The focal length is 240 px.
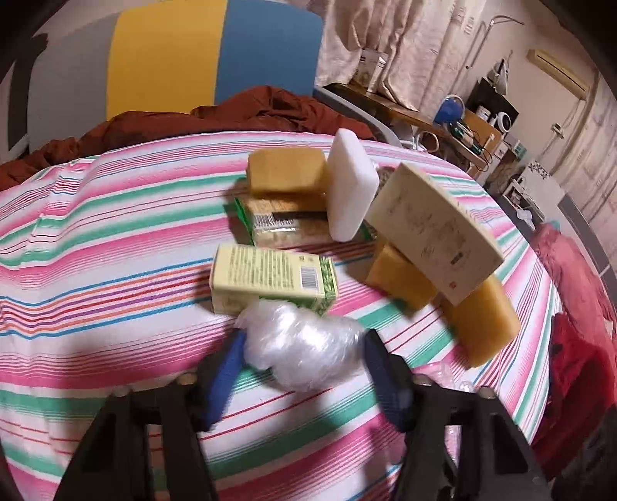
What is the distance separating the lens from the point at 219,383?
0.248 feet

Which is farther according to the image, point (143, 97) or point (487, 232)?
point (143, 97)

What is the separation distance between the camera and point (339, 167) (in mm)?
158

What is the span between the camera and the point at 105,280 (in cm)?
12.2

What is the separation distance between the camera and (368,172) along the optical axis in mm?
136

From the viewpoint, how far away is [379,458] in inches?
4.01

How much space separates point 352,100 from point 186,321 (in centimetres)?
104.5

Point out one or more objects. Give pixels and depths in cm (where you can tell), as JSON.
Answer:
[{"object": "crumpled clear plastic bag", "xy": [304, 343]}, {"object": "tan sponge", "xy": [287, 170], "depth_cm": 17.2}]

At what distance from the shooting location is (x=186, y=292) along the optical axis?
5.41 inches

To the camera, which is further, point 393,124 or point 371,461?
point 393,124

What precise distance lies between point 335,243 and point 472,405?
0.160m

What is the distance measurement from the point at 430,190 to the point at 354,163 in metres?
0.052

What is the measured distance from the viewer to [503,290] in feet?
0.495

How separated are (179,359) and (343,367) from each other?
0.089 metres

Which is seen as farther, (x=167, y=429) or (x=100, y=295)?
(x=100, y=295)

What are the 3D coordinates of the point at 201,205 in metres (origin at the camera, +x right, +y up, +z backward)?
(-0.087, 0.055, -0.186)

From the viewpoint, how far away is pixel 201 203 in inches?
7.35

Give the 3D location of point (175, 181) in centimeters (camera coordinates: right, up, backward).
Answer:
(-12.5, 8.6, -19.6)
